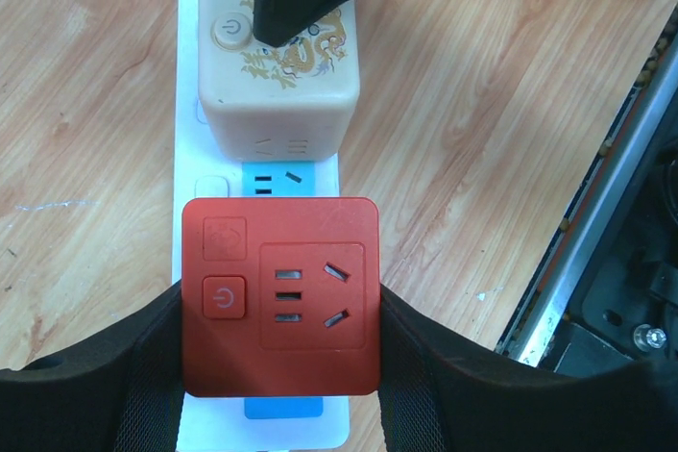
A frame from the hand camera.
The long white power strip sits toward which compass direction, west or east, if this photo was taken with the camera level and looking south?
east
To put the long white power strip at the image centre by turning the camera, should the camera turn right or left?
left
